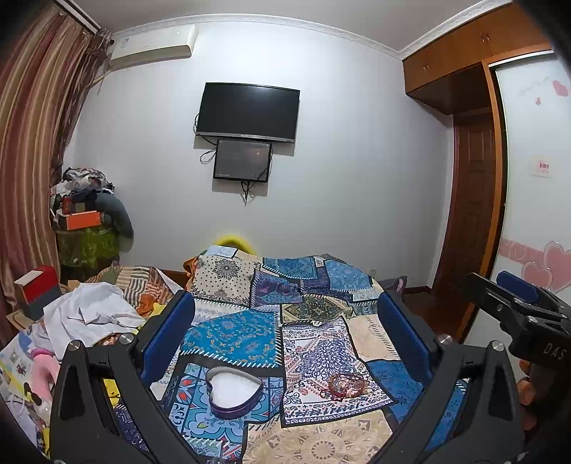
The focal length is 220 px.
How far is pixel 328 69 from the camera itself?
1.491 metres

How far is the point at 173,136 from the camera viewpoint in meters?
1.429

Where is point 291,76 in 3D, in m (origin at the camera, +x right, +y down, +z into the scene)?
(0.045, -1.251, 1.468)

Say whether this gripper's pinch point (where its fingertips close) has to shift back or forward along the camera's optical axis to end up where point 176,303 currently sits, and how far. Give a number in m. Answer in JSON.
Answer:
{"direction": "back", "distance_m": 0.034}

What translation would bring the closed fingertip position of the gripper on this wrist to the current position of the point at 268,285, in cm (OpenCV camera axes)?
(-7.0, 18.2, 71.9)

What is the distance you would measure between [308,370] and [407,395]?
0.611 feet

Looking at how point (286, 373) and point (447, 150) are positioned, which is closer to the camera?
point (286, 373)

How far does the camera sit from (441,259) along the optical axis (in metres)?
1.919

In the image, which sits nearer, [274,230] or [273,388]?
[273,388]

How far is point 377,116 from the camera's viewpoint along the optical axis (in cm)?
163.9

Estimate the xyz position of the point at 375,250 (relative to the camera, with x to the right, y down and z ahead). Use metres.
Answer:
(0.812, 0.181, 1.885)

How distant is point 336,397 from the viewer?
272 millimetres

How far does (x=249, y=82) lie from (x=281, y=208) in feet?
3.465

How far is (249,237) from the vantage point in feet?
5.524

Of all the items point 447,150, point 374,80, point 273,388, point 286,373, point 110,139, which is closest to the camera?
point 273,388

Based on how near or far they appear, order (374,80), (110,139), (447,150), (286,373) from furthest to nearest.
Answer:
(447,150), (374,80), (110,139), (286,373)

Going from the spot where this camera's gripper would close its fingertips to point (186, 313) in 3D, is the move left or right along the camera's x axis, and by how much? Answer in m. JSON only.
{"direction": "left", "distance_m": 0.053}

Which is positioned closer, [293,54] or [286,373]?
[286,373]

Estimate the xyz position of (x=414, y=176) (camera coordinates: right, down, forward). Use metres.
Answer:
(1.234, -0.515, 1.805)

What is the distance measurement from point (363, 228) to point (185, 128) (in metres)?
1.681

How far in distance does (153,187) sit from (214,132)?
0.646 metres

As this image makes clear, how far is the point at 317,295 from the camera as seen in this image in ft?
2.423

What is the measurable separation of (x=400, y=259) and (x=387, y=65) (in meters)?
1.969

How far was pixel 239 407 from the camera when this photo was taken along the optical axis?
24.9cm

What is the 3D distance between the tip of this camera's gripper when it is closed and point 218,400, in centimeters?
29.3

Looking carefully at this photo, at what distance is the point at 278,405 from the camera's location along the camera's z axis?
0.265 metres

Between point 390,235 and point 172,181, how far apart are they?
1.932 metres
